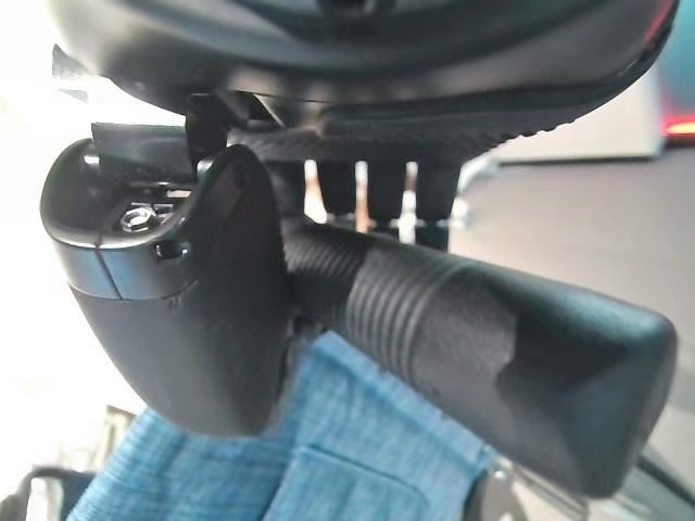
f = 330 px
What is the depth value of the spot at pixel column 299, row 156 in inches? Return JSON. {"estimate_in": 3.3}
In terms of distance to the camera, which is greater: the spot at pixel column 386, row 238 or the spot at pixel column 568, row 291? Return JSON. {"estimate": "spot at pixel column 386, row 238"}
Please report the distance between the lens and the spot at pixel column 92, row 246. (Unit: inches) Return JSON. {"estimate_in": 2.0}
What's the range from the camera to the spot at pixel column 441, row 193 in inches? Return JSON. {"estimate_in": 4.6}
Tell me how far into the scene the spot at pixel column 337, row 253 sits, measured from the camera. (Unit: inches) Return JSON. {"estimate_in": 3.3}
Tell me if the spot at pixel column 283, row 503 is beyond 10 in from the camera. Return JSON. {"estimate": false}
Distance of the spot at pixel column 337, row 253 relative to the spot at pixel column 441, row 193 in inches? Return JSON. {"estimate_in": 2.1}
